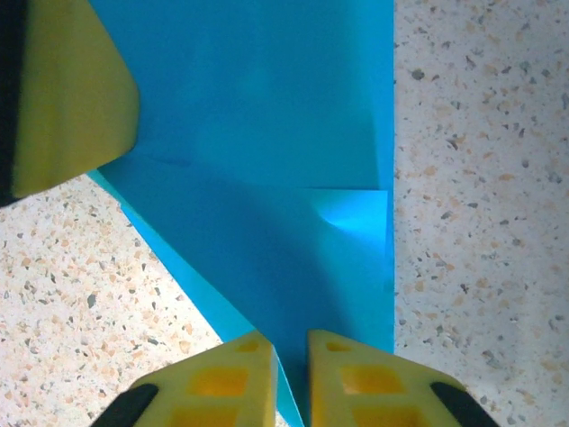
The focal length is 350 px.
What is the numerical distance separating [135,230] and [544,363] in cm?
13.7

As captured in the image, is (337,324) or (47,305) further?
(47,305)

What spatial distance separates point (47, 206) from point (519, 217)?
0.540 feet

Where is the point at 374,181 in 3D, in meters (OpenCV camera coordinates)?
(0.028, -0.010, 0.107)

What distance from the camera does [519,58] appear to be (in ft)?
0.34

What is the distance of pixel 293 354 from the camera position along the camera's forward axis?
101mm

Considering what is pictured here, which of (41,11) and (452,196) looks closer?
(41,11)

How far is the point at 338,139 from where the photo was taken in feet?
0.36

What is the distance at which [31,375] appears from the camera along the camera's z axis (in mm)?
133

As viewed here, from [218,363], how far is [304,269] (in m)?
0.04

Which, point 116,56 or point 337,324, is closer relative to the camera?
point 116,56

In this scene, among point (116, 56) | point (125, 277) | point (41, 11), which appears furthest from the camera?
point (125, 277)

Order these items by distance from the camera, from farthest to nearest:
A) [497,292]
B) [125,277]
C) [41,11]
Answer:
[125,277] > [497,292] > [41,11]

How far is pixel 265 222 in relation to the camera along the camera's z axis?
0.11 meters

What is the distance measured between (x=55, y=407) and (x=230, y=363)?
0.10 meters

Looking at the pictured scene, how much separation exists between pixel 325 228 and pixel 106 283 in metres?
0.08

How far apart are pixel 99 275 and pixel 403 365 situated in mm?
110

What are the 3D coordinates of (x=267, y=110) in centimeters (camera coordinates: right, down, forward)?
(-0.5, -3.3, 11.2)

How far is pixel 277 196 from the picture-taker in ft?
0.36

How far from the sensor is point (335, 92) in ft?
0.36

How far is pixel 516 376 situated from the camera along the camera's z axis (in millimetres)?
100

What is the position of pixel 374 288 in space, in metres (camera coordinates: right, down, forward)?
(0.027, 0.023, 0.107)

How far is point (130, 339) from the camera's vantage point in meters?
0.13
